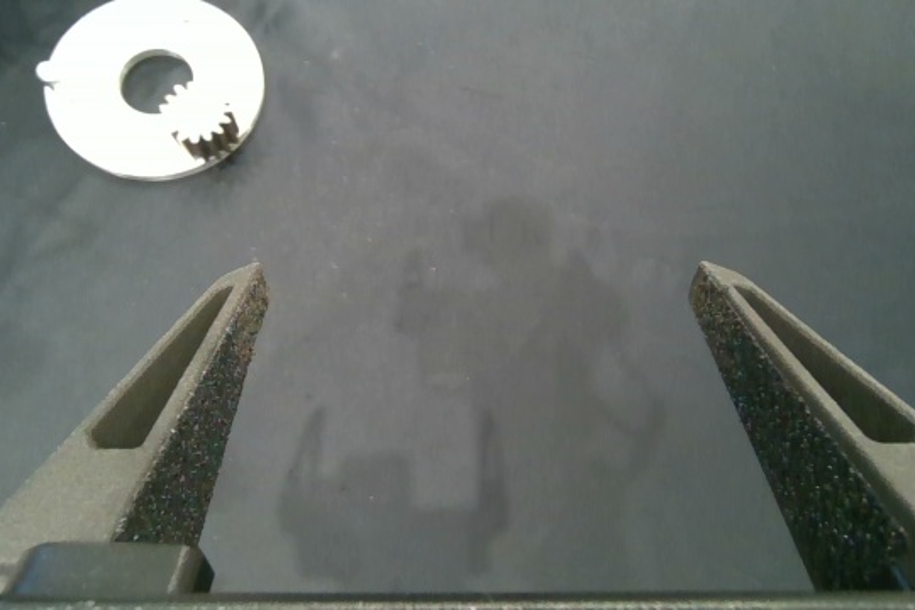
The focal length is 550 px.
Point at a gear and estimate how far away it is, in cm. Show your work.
Pixel: (200, 117)
Endpoints: (181, 84), (220, 156)
Apparent span = √((220 − 181)² + (156 − 84)²) = 82 px
True span ≈ 4.9 cm
Distance = focal length × true span / apparent span = 550 × 4.9 / 82 = 32.9 cm
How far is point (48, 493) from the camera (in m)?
0.070
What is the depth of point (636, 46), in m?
0.416
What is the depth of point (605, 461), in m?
0.339
